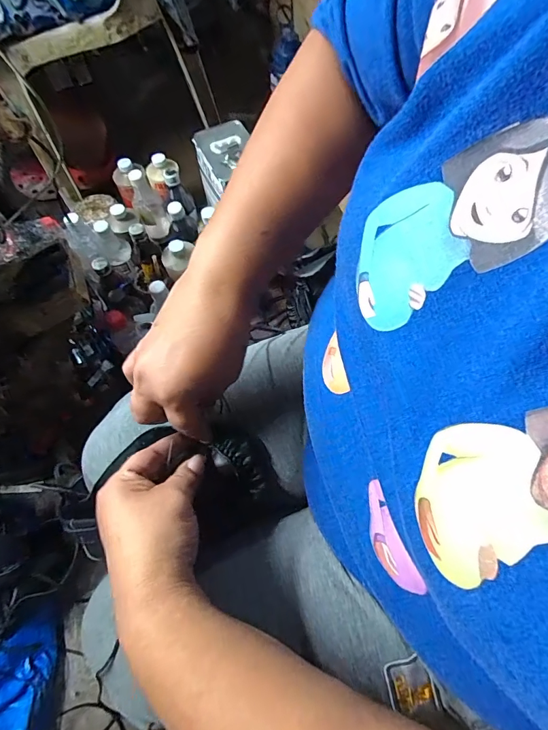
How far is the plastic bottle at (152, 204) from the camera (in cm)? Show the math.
Edges: (129, 172), (166, 238)
Physical size: about 17.3 cm
Size in pixels = sqrt((166 - 129)^2 + (238 - 172)^2) = 76 px
Focal length: about 400 px
Depth = focal length * physical size / size in pixels = 400 * 17.3 / 76 = 91.1 cm
